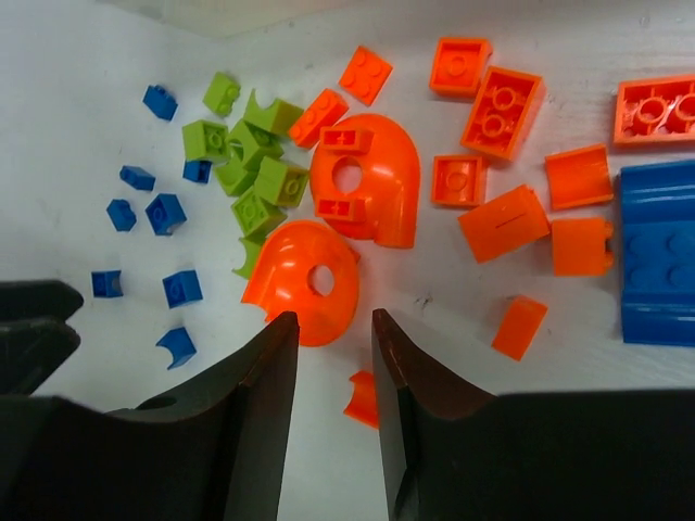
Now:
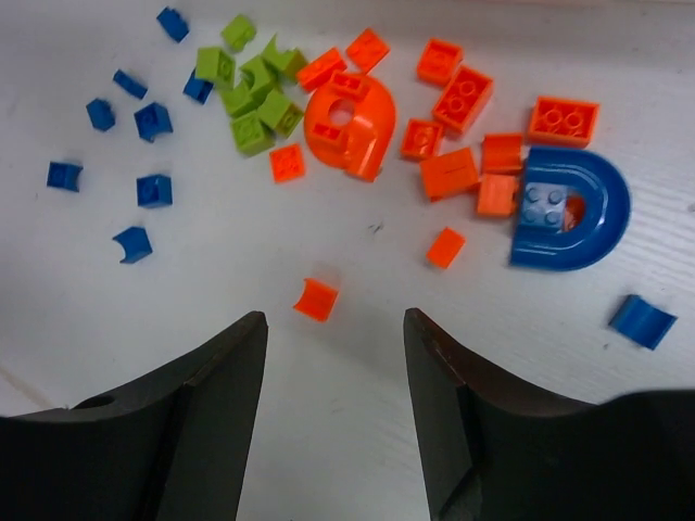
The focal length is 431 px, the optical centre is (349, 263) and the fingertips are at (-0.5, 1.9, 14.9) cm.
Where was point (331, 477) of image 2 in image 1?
out of view
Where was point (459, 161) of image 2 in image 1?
[514, 207]
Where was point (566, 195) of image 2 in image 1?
out of view
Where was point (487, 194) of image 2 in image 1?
[564, 251]
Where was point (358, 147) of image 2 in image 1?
[382, 207]
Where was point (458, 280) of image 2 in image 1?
[548, 362]
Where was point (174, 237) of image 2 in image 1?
[212, 334]
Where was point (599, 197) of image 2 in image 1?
out of view
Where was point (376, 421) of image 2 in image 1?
out of view
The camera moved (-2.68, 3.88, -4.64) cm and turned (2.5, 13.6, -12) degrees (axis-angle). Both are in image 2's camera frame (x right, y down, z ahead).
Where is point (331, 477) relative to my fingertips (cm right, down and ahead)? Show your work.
In image 1: out of view, so can't triangulate
Depth by eye: about 20.5 cm
Right of the camera = (x - centre x) * depth / focal length = (331 - 349) * 20.5 / 431 = -0.9 cm
Down from the camera = (y - centre y) * depth / focal length = (477 - 263) * 20.5 / 431 = 10.2 cm
From the fingertips = (right, down, depth) - fingertips = (-0.9, 10.2, 20.5) - (-0.5, 1.9, 14.9) = (-0.4, 8.3, 5.6) cm
If I closed now, would that point be between the fingertips? no
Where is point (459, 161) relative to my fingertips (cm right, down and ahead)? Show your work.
In image 1: (514, 207)
Lens distortion: small
Corrected for the turn = (514, 207) rotated by (-2.5, -13.6, 12) degrees = (410, 252)
Shift in y = 252 - 161 = 91 px
Pixels from centre = 252 - 263 = -11 px
Depth = (focal length * move down - pixels from centre * move ahead) / shift = (431 * 3.88 - (-11) * (-4.64)) / 91 = (1672.28 - 51.04) / 91 = 1621.24 / 91 = 17.8 cm
Right of the camera = (x - centre x) * depth / focal length = (459 - 349) * 17.8 / 431 = 4.5 cm
Down from the camera = (y - centre y) * depth / focal length = (161 - 263) * 17.8 / 431 = -4.2 cm
From the fingertips = (right, down, depth) - fingertips = (4.5, -4.2, 17.8) - (-0.5, 1.9, 14.9) = (5.0, -6.1, 2.9) cm
If I closed now, would that point be between the fingertips? no
